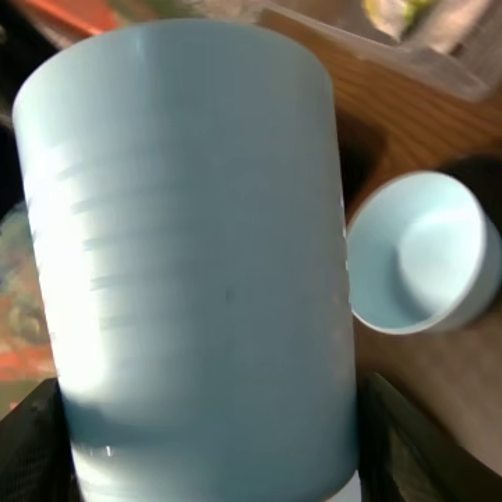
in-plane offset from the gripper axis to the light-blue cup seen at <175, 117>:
left by 0.7cm, up by 6.0cm
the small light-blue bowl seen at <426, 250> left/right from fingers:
right by 16.0cm
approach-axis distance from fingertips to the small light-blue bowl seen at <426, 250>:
25.3cm
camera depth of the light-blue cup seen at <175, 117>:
7.2cm
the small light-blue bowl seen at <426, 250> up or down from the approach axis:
down
